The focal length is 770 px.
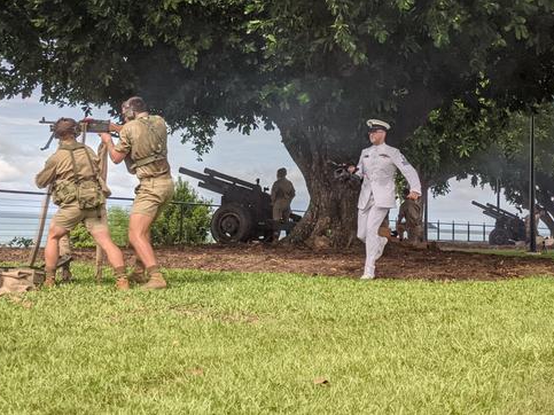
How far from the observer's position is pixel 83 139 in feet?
29.2

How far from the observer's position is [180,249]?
17260mm

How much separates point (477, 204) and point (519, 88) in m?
22.0

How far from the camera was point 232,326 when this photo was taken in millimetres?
6123

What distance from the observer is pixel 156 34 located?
1452 cm

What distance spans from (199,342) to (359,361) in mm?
1268

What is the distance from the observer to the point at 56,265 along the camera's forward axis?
8908mm

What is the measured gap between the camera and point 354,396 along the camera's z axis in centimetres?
387

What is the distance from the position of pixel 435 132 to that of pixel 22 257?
618 inches

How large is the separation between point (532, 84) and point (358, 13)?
8.02m

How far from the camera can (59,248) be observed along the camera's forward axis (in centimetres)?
906

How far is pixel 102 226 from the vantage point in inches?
344

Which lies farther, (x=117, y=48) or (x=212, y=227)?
(x=212, y=227)

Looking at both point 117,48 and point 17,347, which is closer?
point 17,347

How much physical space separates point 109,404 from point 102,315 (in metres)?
2.93

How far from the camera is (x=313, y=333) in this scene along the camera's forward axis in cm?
584

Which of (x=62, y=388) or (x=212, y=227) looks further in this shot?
(x=212, y=227)

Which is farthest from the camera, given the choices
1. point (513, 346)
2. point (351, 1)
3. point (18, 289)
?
point (351, 1)

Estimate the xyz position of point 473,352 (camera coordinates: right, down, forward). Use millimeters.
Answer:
(1287, 953, 5023)

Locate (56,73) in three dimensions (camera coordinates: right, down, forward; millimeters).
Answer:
(-4940, -3000, 17450)

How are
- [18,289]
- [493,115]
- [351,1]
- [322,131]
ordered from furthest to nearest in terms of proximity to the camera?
[493,115] > [322,131] > [351,1] > [18,289]

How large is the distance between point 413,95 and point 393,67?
296 cm

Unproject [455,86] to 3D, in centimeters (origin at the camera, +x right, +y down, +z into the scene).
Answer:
(406, -275, 1738)
